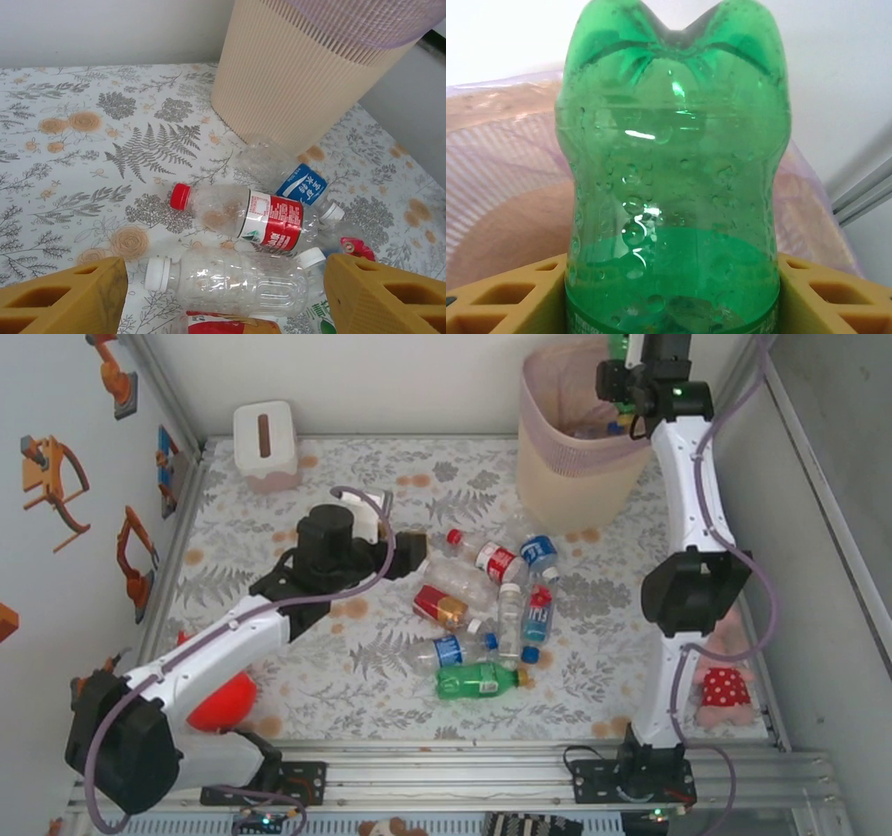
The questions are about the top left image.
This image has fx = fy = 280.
**The red-labelled bottle at 261,220: still ahead of the fingertips after they advance 0.39 m in the direction they face?
1: No
2: Yes**
1: No

